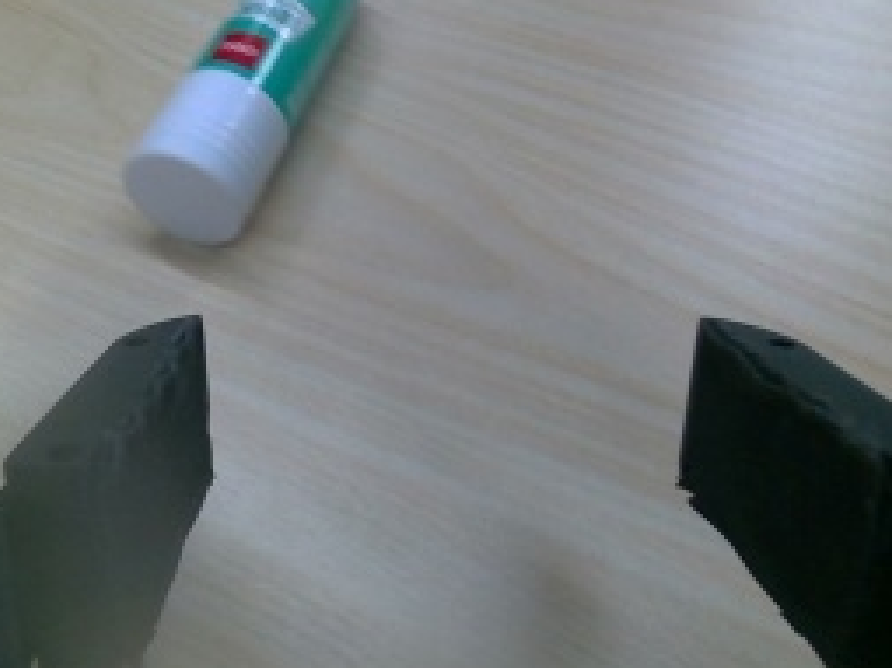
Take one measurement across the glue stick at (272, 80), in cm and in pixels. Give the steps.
Actual size ≈ 2.4 cm
Endpoints: (211, 39), (307, 103)
Size in pixels = √((307 - 211)² + (103 - 39)²) = 115 px
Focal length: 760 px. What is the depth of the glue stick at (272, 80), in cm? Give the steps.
Distance = focal length × actual size / size in pixels = 760 × 2.4 / 115 = 15.9 cm
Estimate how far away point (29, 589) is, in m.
0.067
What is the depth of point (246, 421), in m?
0.141
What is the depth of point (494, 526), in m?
0.134
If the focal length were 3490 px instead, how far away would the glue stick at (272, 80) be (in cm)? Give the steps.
Distance = focal length × actual size / size in pixels = 3490 × 2.4 / 115 = 72.8 cm
